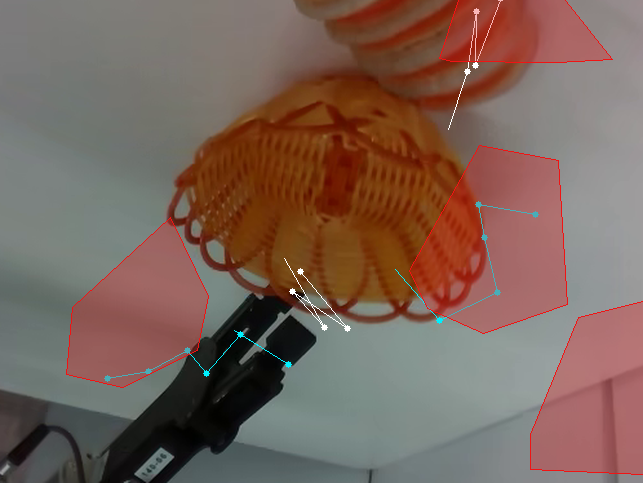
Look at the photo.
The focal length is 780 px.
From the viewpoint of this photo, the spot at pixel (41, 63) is 14 inches away.
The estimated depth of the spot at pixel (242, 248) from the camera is 16 inches.
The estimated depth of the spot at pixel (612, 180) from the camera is 14 inches.
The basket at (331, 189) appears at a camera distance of 14 inches.
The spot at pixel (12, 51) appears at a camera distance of 13 inches.
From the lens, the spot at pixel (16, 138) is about 16 inches away.
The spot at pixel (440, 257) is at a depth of 14 inches.
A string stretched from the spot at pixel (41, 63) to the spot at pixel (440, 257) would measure 8 inches.
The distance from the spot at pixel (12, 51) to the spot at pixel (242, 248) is 5 inches.
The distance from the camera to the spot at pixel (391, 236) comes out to 15 inches.
